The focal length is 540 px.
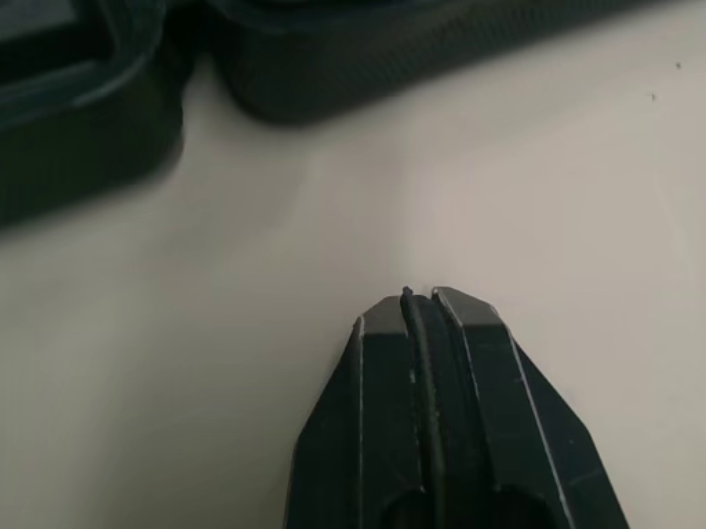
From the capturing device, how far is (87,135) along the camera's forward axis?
0.086 m

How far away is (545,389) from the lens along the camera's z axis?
68 millimetres

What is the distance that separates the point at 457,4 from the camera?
9.3 centimetres

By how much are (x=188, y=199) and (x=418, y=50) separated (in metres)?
0.052

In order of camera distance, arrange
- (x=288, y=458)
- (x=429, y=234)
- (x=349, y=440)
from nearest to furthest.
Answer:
(x=349, y=440) < (x=288, y=458) < (x=429, y=234)

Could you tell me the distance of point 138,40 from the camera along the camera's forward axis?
0.084m

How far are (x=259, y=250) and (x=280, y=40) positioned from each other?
1.42 inches

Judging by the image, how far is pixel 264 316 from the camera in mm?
95

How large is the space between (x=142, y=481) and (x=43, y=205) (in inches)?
1.93

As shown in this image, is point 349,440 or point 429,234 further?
point 429,234

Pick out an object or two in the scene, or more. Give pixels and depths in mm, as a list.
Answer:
- dark case wall [401,50]: 99 mm

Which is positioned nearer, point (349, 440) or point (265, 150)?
point (349, 440)

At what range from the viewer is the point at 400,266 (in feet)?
0.327

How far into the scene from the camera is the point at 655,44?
12.3cm

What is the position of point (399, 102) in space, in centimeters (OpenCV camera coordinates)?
(1.0, -3.4, 11.3)

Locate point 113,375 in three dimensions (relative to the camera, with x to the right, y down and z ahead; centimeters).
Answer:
(-3.9, 1.8, 9.0)

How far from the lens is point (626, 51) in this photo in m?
0.121

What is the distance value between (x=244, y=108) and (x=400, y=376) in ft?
0.224
